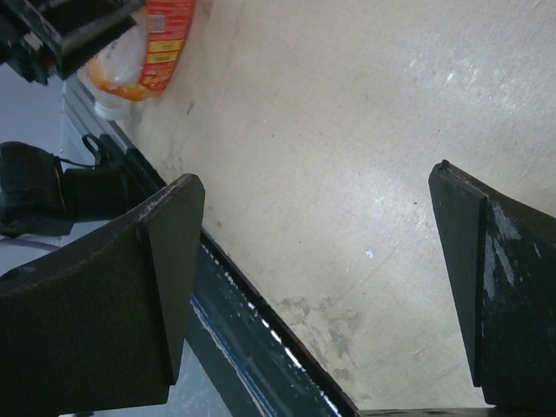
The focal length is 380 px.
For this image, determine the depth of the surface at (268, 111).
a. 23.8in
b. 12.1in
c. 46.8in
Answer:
b
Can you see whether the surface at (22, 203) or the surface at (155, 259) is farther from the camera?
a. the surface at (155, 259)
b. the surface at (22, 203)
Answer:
b
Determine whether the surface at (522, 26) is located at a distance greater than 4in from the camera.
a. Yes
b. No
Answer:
a
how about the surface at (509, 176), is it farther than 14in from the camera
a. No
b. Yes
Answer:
a
